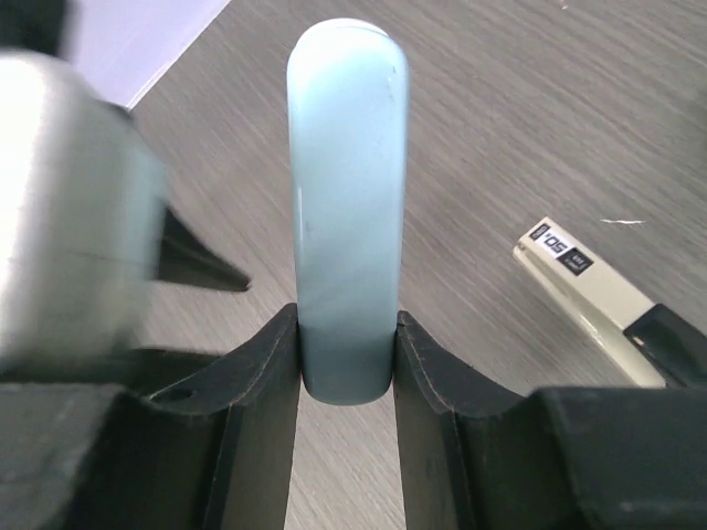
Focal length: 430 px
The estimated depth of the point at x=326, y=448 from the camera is 32.1 centimeters.
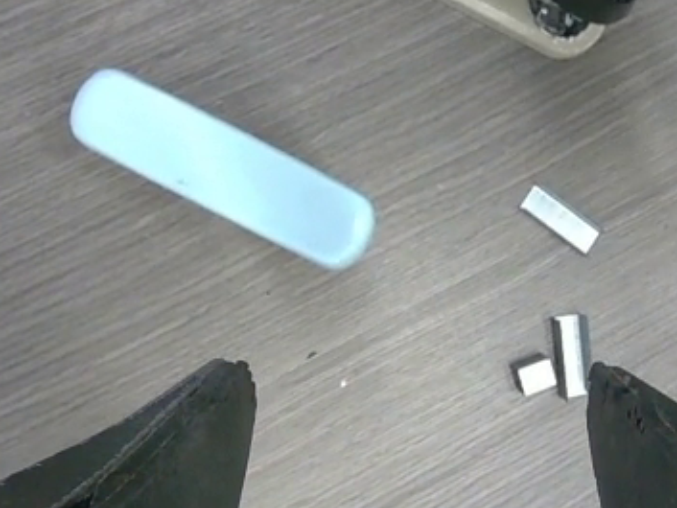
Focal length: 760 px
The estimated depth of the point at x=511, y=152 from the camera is 30.3 centimeters.
